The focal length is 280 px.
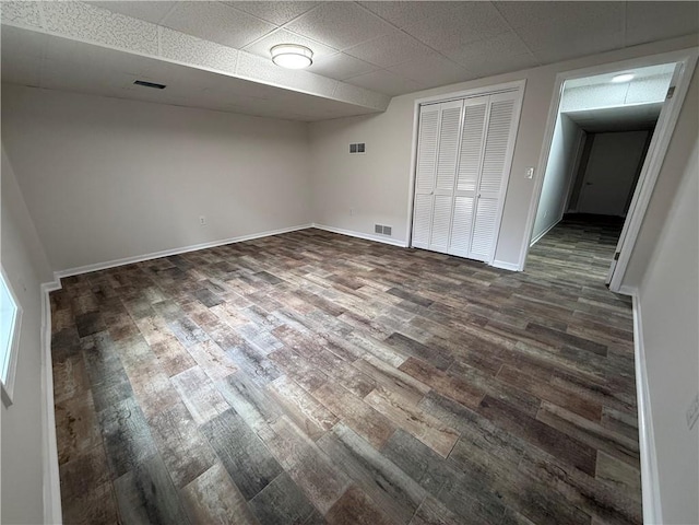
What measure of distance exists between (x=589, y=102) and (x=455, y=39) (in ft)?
13.2

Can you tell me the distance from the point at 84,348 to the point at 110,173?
98.0 inches

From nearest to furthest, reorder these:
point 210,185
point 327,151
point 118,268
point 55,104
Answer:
point 55,104 → point 118,268 → point 210,185 → point 327,151

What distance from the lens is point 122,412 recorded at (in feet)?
5.18

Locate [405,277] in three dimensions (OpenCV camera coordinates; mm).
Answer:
(696, 182, 3486)

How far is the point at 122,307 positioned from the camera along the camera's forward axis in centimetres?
270

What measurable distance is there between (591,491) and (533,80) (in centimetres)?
363

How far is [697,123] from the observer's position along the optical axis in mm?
2367

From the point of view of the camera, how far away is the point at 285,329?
238 cm

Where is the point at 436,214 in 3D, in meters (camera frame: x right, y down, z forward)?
(1.32, -0.72, 4.28)

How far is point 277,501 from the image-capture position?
1175mm

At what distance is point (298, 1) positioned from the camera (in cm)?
183

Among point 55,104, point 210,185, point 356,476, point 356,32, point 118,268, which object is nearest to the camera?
point 356,476

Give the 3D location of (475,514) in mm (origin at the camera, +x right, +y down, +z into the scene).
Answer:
(505, 1008, 1129)

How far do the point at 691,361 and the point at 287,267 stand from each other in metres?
3.49

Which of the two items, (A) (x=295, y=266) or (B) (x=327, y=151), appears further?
(B) (x=327, y=151)

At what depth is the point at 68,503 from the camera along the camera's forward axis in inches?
45.4

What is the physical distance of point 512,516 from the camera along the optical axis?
1.12 metres

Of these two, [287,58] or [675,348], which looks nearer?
[675,348]

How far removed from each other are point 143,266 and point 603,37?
5389 millimetres

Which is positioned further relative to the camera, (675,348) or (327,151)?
(327,151)

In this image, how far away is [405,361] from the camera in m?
2.00

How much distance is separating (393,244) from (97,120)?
4.26m
